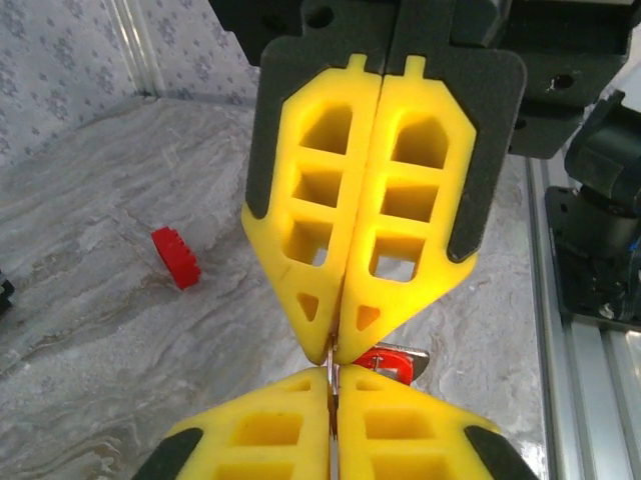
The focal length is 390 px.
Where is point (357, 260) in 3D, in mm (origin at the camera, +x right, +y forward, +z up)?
(7, 84, -4)

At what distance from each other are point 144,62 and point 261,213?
852 mm

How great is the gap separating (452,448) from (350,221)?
0.045 metres

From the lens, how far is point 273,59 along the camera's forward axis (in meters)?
0.084

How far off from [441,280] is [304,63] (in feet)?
0.176

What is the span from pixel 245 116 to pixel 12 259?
39.2cm

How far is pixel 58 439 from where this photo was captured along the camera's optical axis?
0.281 m

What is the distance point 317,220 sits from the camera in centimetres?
8.6

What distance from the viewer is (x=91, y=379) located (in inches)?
12.39

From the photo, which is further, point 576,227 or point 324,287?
point 576,227

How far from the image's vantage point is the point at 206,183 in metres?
0.517

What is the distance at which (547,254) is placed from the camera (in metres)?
0.400

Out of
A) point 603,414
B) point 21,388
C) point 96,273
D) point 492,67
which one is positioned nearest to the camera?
point 492,67

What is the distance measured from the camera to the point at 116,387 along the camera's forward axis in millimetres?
309

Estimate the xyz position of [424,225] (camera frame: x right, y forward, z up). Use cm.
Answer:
(2.0, 8.1, 0.3)

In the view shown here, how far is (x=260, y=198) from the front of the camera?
0.282 ft

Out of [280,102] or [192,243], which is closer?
[280,102]

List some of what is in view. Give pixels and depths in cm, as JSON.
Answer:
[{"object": "red toothed wheel", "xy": [175, 257], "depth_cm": 37.2}, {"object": "keys", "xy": [385, 362], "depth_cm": 10.6}]
